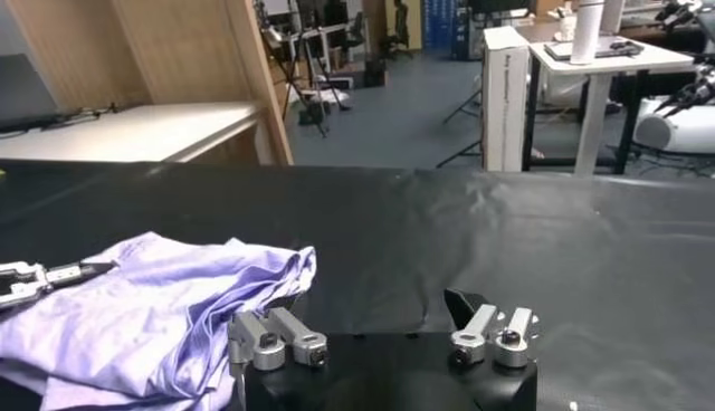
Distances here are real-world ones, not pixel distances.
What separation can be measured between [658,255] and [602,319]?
126 mm

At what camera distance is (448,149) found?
2.820 metres

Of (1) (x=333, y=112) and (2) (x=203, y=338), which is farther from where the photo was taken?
(1) (x=333, y=112)

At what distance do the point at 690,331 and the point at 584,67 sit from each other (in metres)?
1.046

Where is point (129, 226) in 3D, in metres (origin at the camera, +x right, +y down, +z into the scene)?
(-0.371, 0.023, 0.588)

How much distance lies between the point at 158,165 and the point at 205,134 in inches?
11.33

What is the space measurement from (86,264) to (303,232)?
9.60 inches

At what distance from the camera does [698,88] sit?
5.200ft

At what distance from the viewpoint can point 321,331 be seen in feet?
1.152

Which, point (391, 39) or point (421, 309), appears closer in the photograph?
point (421, 309)

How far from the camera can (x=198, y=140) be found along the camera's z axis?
3.458 feet

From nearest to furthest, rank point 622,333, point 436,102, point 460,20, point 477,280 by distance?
point 622,333
point 477,280
point 436,102
point 460,20

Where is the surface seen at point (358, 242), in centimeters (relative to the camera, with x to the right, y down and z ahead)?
(-0.1, 4.0, 47.1)

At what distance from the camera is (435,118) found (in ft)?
11.472

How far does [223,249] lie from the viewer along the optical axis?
41.8cm

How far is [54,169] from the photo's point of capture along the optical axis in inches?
35.64

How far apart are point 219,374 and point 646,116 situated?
9.333 ft

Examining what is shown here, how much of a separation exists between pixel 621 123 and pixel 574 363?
3153mm

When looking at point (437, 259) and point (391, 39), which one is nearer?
point (437, 259)

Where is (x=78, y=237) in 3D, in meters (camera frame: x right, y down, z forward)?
(-0.446, 0.040, 0.579)

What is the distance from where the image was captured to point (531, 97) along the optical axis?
2.070m

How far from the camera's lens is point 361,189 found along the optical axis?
23.55 inches

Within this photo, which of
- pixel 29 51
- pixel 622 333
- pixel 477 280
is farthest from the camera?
pixel 29 51
